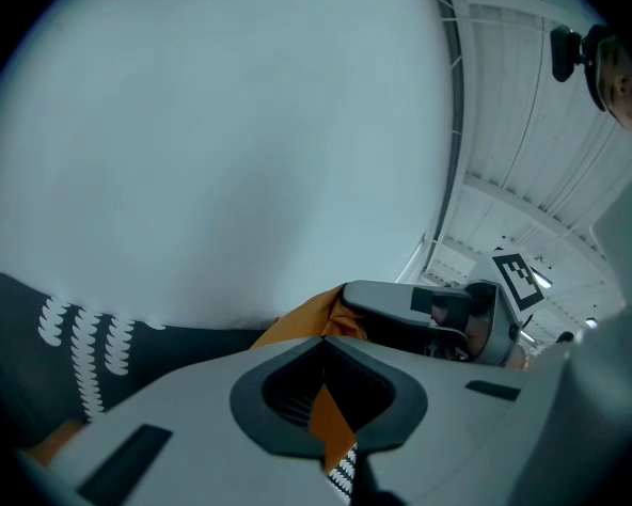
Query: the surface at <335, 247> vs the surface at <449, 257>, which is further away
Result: The surface at <449, 257>.
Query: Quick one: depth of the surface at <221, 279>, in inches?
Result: 13.1 inches or so.
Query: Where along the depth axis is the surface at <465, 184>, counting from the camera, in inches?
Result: Close to 54.9 inches.
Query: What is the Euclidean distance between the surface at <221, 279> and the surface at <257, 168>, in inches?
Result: Best guess: 9.8 inches.
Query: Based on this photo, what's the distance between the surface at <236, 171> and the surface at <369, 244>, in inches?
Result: Straight line: 27.4 inches.
